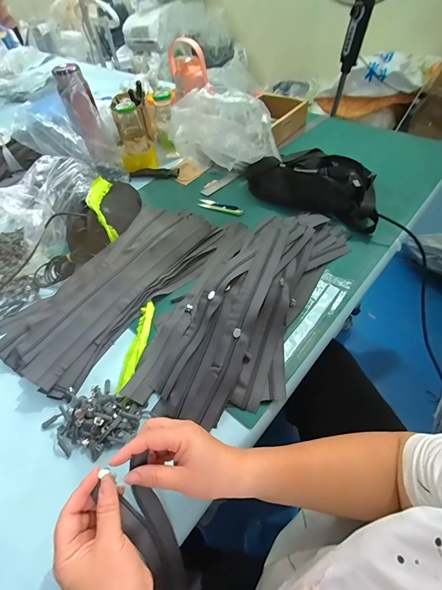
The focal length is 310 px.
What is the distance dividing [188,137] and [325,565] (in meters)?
0.729

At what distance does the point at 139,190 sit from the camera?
792mm

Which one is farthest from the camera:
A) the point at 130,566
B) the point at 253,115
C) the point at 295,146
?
the point at 295,146

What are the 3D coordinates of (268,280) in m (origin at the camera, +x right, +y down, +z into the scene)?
(0.074, -0.023, 0.484)

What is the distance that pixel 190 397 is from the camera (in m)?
0.431

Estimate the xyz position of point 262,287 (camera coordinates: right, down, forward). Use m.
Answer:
(0.064, -0.011, 0.475)

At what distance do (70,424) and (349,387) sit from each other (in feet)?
1.528

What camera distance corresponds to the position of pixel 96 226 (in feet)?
1.939

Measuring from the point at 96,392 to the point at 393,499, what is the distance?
15.23 inches

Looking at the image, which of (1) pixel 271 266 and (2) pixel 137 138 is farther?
(2) pixel 137 138

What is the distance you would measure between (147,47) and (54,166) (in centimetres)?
174.6

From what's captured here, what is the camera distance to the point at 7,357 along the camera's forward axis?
497 millimetres

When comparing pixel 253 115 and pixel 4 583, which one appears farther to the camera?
pixel 253 115

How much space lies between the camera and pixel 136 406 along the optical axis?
1.435 feet

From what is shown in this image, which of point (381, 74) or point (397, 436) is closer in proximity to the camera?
point (397, 436)

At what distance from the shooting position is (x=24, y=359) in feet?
1.597

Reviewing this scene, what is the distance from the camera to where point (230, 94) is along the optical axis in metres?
0.589

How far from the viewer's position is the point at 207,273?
1.940ft

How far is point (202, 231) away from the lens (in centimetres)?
65.5

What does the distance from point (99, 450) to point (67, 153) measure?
697 millimetres

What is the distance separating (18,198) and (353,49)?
134.4 cm

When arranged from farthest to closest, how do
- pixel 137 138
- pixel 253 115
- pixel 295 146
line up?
pixel 295 146, pixel 137 138, pixel 253 115

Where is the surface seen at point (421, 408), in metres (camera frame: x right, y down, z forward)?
(0.731, 0.415, 1.119)
